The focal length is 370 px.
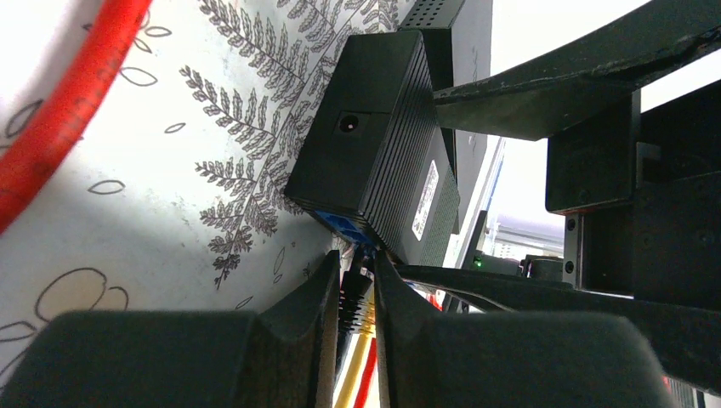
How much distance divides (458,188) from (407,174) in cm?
10.7

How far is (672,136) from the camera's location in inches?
5.30

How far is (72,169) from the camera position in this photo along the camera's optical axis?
62mm

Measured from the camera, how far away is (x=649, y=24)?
0.114 meters

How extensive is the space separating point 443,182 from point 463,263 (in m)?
0.331

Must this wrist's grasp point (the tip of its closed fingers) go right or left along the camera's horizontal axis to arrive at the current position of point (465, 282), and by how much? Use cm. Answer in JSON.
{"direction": "right", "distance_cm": 4.0}

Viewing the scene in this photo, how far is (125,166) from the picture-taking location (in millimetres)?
70

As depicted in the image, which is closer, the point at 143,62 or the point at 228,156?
the point at 143,62

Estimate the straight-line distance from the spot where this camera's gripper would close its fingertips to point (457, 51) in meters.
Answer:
0.108

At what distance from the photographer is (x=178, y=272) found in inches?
3.36

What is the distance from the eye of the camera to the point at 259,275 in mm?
113

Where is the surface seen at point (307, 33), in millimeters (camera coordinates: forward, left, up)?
(111, 17, 53)

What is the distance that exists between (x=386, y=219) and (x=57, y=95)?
0.094 meters

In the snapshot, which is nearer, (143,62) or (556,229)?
(143,62)

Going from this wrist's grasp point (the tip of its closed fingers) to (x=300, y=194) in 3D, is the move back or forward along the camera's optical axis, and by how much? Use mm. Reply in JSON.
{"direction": "back", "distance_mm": 36}

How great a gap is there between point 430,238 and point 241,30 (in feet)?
0.443

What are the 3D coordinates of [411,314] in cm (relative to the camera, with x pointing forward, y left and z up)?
(8.1, -1.1, -2.4)

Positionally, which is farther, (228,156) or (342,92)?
(342,92)

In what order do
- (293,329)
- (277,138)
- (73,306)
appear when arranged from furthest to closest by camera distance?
(277,138) → (73,306) → (293,329)

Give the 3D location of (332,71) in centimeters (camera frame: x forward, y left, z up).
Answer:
(12.7, 1.1, 4.8)

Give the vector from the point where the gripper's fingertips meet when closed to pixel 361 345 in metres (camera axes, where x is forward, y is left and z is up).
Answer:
(0.012, -0.002, -0.042)

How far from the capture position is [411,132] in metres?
0.133

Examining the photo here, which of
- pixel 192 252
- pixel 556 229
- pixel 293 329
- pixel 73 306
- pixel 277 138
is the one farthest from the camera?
pixel 556 229

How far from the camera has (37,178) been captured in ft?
0.174

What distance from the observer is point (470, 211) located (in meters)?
0.468

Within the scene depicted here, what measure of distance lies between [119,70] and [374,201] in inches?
2.90
